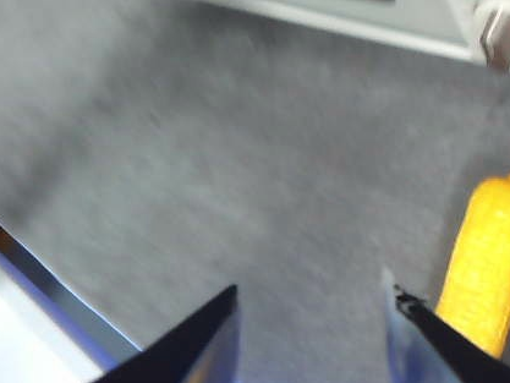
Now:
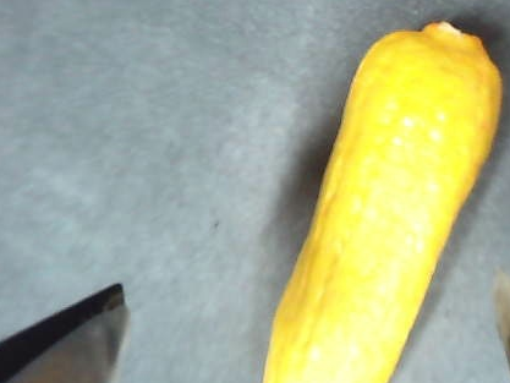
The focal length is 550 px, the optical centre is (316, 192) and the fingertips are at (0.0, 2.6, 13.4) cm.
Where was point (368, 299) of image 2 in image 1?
[476, 301]
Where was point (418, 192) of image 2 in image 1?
[502, 247]
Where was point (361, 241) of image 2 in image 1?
[470, 274]
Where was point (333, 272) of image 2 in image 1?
[457, 287]
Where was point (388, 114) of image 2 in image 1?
[485, 211]
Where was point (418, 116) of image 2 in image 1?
[500, 211]
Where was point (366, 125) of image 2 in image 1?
[473, 217]
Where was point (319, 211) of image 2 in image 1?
[450, 263]
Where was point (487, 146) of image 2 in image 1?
out of view
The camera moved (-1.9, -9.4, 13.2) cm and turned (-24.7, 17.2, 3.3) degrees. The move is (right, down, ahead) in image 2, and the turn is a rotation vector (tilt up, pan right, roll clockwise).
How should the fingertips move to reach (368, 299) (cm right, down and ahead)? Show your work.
Match in image 1: (476, 301)
Lens distortion: small
Corrected for the turn = (476, 301) rotated by (24.7, -17.2, -3.3) degrees = (304, 54)
Disparity in y = 54 - 299 = -245 px
Pixels from centre = 54 - 192 = -138 px
Depth = (focal length * move down - pixels from centre * move ahead) / disparity = (550 * (-9.4) - (-138) * 13.2) / (-245) = (-5170 - (-1821.6)) / (-245) = -3348.4 / (-245) = 13.7 cm
Right of the camera = (x - centre x) * depth / focal length = (368 - 316) * 13.7 / 550 = 1.3 cm
Down from the camera = (y - centre y) * depth / focal length = (299 - 192) * 13.7 / 550 = 2.7 cm
From the fingertips = (right, down, depth) - fingertips = (1.3, 2.7, 13.7) - (0.0, 2.6, 13.4) = (1.3, 0.1, 0.3) cm
Is that point where the fingertips would close? yes
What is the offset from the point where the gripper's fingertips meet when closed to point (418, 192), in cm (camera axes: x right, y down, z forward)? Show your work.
Match in image 1: (502, 247)
Lens distortion: small
Corrected for the turn = (502, 247) rotated by (24.7, -17.2, -3.3) degrees = (329, -2)
Disparity in y = -2 - 192 = -194 px
Pixels from centre = -2 - 192 = -194 px
Depth = (focal length * move down - pixels from centre * move ahead) / disparity = (550 * (-9.4) - (-194) * 13.2) / (-194) = (-5170 - (-2560.8)) / (-194) = -2609.2 / (-194) = 13.4 cm
Right of the camera = (x - centre x) * depth / focal length = (418 - 316) * 13.4 / 550 = 2.5 cm
Down from the camera = (y - centre y) * depth / focal length = (192 - 192) * 13.4 / 550 = 0.0 cm
From the fingertips = (right, down, depth) - fingertips = (2.5, 0.0, 13.4) - (0.0, 2.6, 13.4) = (2.5, -2.6, 0.0) cm
Is that point where the fingertips would close? no
